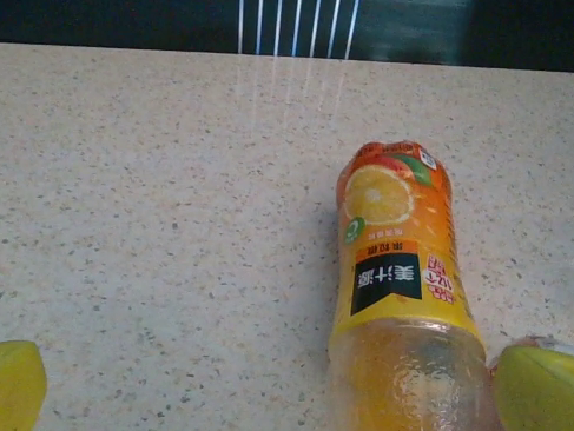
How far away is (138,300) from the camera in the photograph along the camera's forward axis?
0.24m

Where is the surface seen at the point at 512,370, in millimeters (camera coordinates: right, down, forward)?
(43, 29, 90)

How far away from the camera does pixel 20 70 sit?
1.301 feet

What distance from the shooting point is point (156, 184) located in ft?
1.01

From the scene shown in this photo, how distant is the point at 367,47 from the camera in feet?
1.54

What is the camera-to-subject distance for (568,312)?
0.27 m

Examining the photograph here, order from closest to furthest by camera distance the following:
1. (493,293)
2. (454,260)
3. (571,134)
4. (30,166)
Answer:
(454,260) < (493,293) < (30,166) < (571,134)

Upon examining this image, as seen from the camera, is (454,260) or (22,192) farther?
(22,192)

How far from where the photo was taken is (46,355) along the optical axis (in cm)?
21.5

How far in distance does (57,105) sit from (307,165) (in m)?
0.21

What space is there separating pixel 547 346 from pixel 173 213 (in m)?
0.21

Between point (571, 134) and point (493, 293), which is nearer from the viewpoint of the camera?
point (493, 293)

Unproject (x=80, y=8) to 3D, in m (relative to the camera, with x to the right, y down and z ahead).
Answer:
(-0.197, -0.198, 0.419)

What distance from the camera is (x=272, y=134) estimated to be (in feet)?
1.19

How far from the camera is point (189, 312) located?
9.47 inches

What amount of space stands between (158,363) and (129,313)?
33mm

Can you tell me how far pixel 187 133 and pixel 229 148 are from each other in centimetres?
3.7
